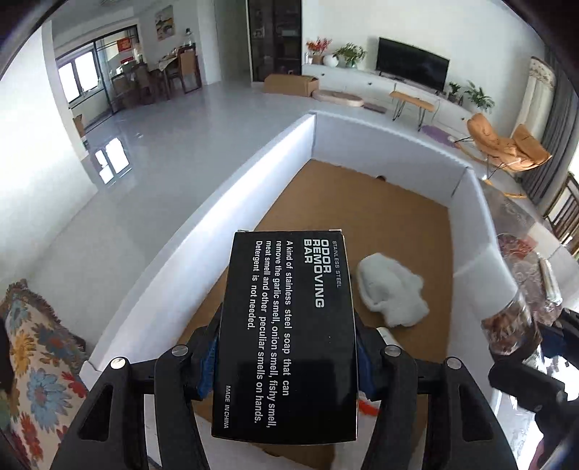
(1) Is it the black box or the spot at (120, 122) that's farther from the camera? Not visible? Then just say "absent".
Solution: It would be the spot at (120, 122).
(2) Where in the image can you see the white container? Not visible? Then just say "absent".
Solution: (253, 174)
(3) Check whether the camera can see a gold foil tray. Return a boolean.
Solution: false
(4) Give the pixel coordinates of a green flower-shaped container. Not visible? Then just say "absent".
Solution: absent
